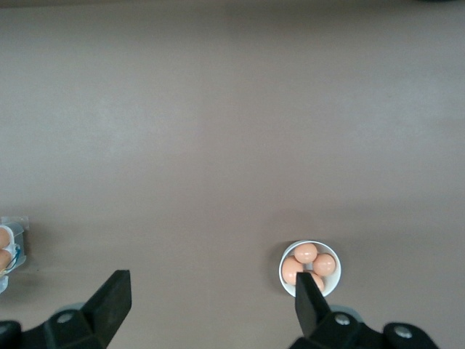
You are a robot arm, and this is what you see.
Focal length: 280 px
Does reaching the egg at (x=291, y=265) mean moving the hand left or right? Tell me briefly.
It's right for the egg at (x=291, y=265).
What's the distance to the egg at (x=291, y=265) from the camera position? Tell me briefly.
Roughly 54.0 centimetres.
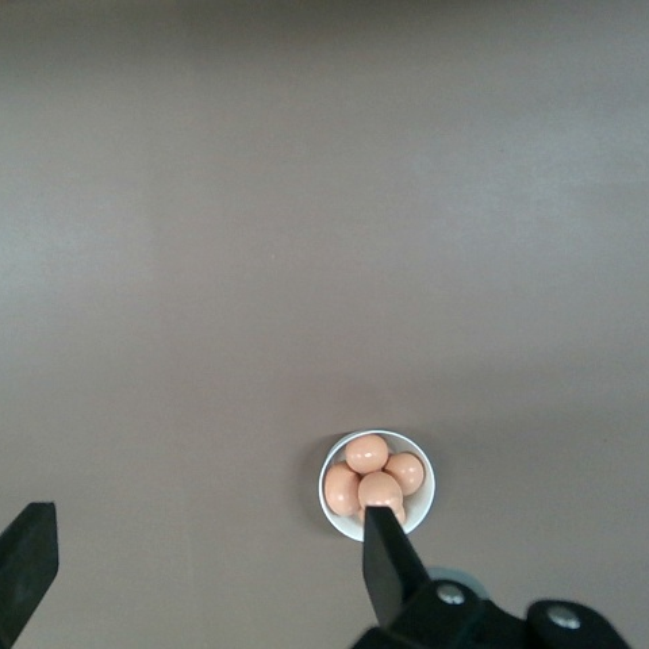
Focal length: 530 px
Does reaching the egg at (x=368, y=452) mean moving the hand left or right? Tell me briefly.
It's right for the egg at (x=368, y=452).
What's the distance to the egg at (x=368, y=452) from the camera position? Tell me briefly.
Roughly 52.2 centimetres.
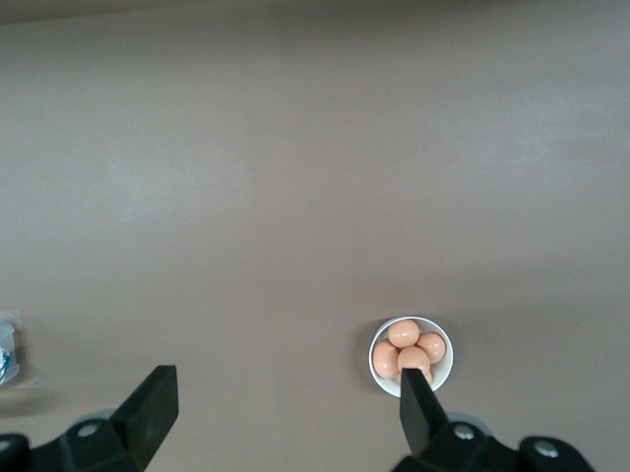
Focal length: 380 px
Does reaching the egg at (x=404, y=333) mean moving the hand left or right? Tell me briefly.
It's right for the egg at (x=404, y=333).
What's the distance to the egg at (x=404, y=333) from the camera position? Tell me briefly.
Roughly 52.4 centimetres.
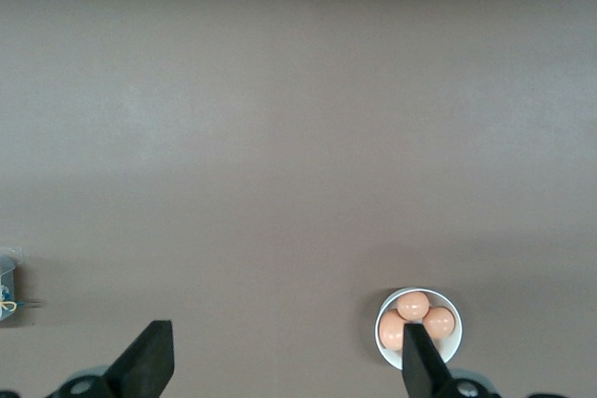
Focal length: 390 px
Does reaching the white bowl at (x=448, y=344) mean moving the hand left or right? Tell me briefly.
It's right for the white bowl at (x=448, y=344).
What's the distance to the white bowl at (x=448, y=344) from the camera position? Tell me briefly.
Roughly 53.7 centimetres.
